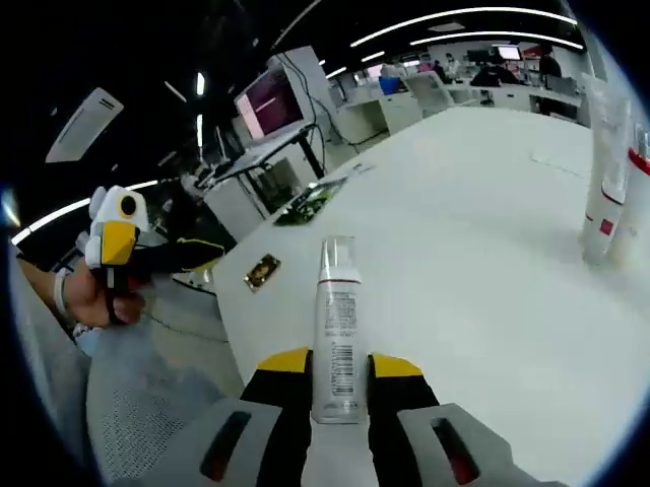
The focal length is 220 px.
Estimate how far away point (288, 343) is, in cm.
20.7
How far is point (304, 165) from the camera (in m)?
1.796
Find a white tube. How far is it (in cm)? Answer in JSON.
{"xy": [339, 377], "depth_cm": 9.0}
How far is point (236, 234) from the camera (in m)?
1.669
